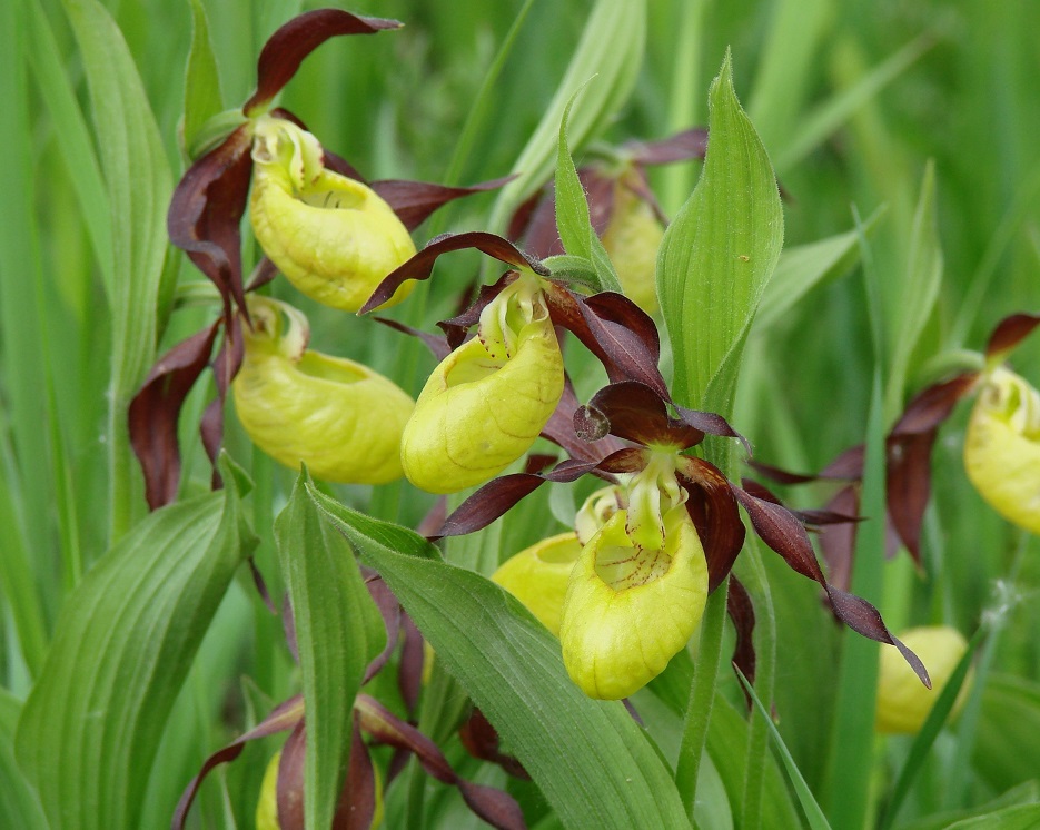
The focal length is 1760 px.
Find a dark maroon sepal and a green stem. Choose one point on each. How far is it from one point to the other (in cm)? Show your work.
Dark maroon sepal: pixel (806, 565), depth: about 30.1 cm
Green stem: pixel (702, 699), depth: about 31.4 cm
Offset across the image: about 3.0 cm
Depth offset = 31.4 - 30.1 = 1.3 cm
Straight-line distance = sqrt(offset across the image^2 + depth offset^2) = sqrt(3.0^2 + 1.3^2) = 3.3 cm
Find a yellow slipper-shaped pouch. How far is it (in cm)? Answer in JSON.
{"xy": [483, 408], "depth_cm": 30.2}
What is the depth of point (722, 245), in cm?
30.0
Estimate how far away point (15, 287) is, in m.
0.401
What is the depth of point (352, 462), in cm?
38.4
